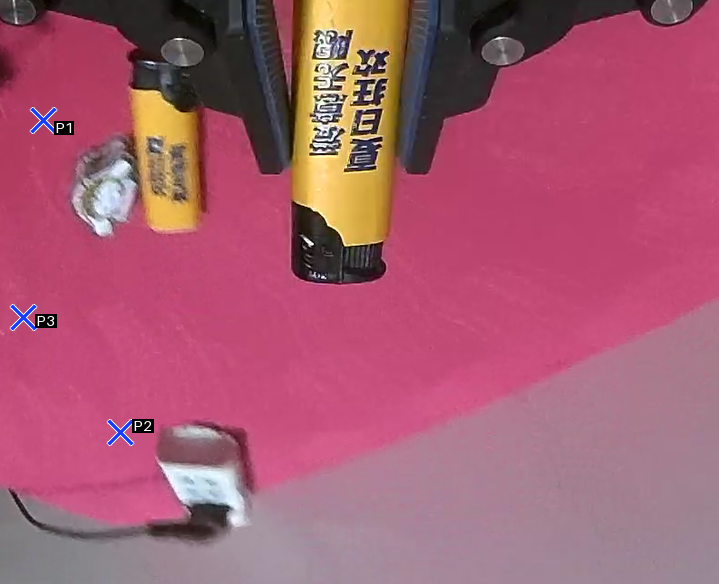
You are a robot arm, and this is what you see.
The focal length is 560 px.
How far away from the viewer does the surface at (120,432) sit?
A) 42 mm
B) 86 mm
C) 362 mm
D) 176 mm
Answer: C
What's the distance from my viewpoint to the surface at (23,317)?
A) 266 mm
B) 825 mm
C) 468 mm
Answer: A
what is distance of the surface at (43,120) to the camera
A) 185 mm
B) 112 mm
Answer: A
